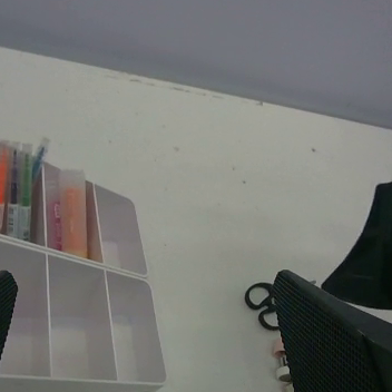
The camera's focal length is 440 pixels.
(1) Is the organiser box at (77, 385) positioned to the left or right of the gripper in this frame?
Solution: Left
(2) Going 2.3 centimetres along the direction the fingers point: short of the organiser box at (77, 385) still?
Solution: Yes
